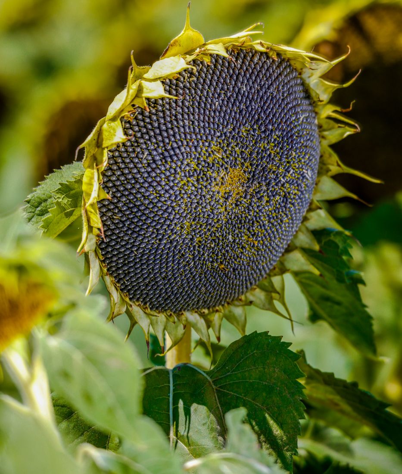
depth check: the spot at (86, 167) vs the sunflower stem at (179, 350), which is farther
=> Looks like the sunflower stem at (179, 350).
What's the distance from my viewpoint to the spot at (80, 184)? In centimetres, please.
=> About 52.8 centimetres.
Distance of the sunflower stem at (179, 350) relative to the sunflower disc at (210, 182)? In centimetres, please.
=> approx 13.5 centimetres
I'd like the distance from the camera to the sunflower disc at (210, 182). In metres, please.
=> It's 0.539 metres away.
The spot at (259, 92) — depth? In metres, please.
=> 0.552 metres or so.
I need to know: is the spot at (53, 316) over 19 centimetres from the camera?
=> Yes
